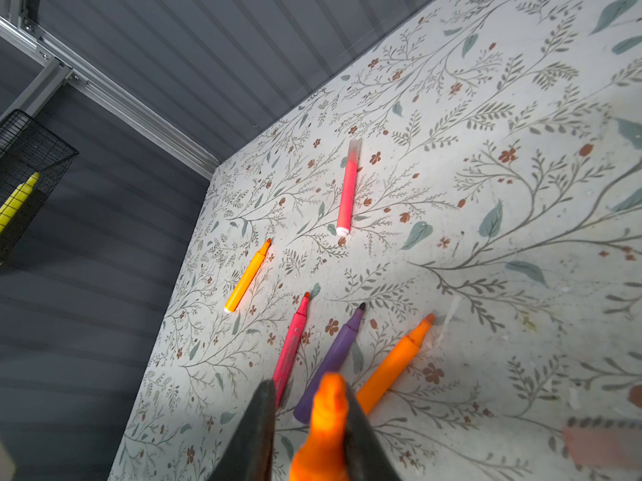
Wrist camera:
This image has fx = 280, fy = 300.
If the capped pink-red pen seen at x=347, y=191 slid into the yellow-orange pen seen at x=245, y=278, which way would the yellow-orange pen seen at x=245, y=278 get knocked from the camera's view, left or right?
left
If the capped pink-red pen seen at x=347, y=191 and the yellow-orange pen seen at x=245, y=278 swapped places, on which side of the yellow-orange pen seen at x=245, y=278 would the capped pink-red pen seen at x=347, y=191 then be in the image, left or right?
left
Viewed upside down, would the capped pink-red pen seen at x=347, y=191 look higher in the photo than the purple pen seen at x=333, y=352?
no
